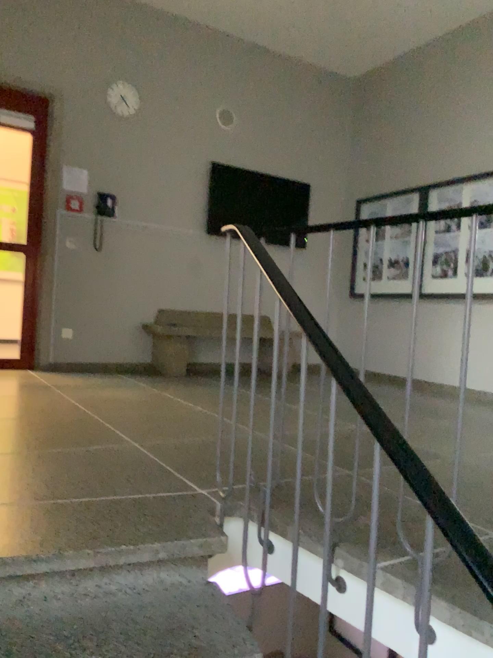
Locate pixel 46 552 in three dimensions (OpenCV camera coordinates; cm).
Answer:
(-52, 60, 142)

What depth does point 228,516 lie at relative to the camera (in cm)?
181

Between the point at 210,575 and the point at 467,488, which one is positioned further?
the point at 467,488

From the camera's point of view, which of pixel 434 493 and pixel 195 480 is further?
pixel 195 480

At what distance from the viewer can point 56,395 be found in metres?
3.48

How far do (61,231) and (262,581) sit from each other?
13.3 feet

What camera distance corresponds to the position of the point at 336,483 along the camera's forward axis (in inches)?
81.9

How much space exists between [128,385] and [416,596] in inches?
138

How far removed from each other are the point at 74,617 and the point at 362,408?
0.96 metres

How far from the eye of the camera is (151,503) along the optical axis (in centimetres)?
175

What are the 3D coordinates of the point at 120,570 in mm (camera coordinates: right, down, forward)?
(-348, 693, 1517)

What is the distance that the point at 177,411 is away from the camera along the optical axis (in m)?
3.32

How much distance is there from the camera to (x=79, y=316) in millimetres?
4980

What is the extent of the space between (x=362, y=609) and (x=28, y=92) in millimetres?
4839

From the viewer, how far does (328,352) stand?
1.06 m

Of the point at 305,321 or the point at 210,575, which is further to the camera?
the point at 210,575

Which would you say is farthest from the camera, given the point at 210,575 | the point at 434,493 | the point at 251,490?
the point at 251,490

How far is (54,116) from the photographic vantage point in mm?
4816

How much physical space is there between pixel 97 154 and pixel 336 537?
4.29 m

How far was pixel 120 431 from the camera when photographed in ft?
8.80

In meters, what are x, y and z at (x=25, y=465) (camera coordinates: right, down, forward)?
(-0.83, 0.54, 2.06)

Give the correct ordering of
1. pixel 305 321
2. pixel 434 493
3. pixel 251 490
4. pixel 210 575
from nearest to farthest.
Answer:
1. pixel 434 493
2. pixel 305 321
3. pixel 210 575
4. pixel 251 490

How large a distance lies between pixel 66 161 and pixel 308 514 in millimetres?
4051
